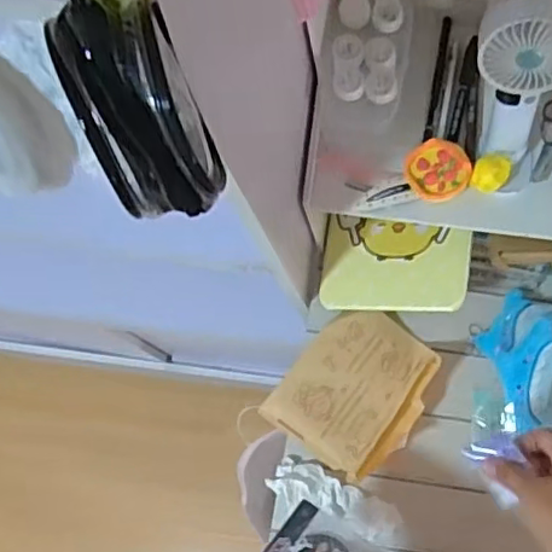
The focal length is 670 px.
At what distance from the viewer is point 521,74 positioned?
50.6cm

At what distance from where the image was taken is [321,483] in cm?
64.3

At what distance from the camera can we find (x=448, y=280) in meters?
0.631

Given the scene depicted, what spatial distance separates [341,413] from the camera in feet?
2.186

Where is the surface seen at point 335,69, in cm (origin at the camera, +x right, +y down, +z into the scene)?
(5.4, -17.2, 61.2)

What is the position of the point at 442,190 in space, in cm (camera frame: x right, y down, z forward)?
(14.9, -7.6, 60.5)

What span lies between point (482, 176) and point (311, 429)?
0.291 meters

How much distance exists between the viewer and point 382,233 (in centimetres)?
68.2

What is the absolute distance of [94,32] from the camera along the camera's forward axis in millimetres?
243

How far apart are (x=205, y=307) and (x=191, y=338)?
7.0 cm

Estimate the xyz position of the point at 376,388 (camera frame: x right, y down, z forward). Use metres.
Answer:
(0.101, 0.114, 0.671)

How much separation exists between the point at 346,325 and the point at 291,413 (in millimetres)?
104

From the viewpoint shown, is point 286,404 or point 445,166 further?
point 286,404

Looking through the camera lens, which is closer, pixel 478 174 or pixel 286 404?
pixel 478 174

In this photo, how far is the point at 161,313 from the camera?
136.8cm

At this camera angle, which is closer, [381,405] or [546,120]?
[546,120]

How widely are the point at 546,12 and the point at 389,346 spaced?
0.334 m

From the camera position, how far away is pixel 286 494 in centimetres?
64.1

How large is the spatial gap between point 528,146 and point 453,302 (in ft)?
0.504

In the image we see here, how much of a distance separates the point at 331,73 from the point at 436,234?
0.172 metres

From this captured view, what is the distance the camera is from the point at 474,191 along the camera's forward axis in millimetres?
599
